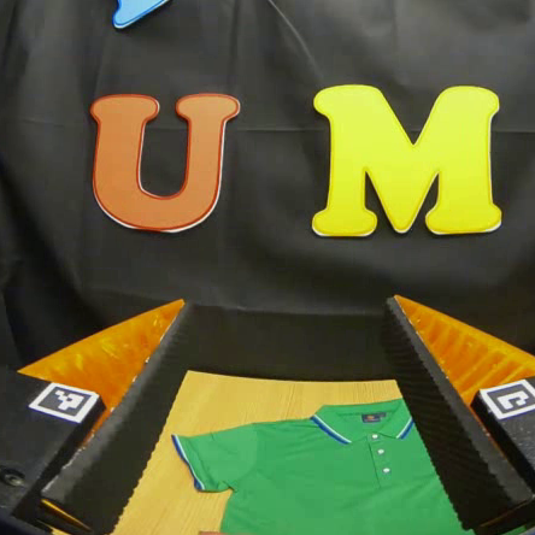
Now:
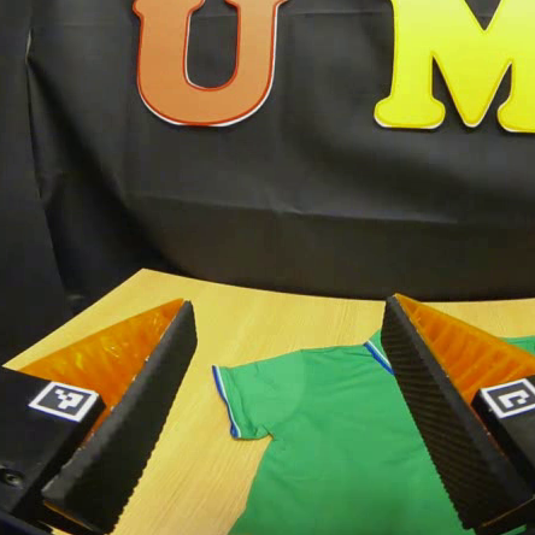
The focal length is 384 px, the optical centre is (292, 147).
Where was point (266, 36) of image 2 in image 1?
[214, 151]
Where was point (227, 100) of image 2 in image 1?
[176, 209]
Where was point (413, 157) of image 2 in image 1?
[348, 260]
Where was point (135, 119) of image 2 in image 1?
[90, 218]
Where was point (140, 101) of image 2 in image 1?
[95, 204]
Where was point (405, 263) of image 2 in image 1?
[342, 353]
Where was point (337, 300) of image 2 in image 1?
[285, 382]
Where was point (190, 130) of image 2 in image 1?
[142, 234]
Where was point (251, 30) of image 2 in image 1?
[200, 144]
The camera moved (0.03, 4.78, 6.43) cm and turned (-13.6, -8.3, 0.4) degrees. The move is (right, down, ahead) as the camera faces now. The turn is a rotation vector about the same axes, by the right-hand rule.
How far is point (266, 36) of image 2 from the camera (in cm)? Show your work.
Same point in image 1: (214, 151)
Lens distortion: too large to triangulate
Depth by eye ≈ 60.2 cm
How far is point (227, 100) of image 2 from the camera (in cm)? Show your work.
Same point in image 1: (176, 209)
Lens distortion: too large to triangulate
Depth by eye ≈ 62.3 cm
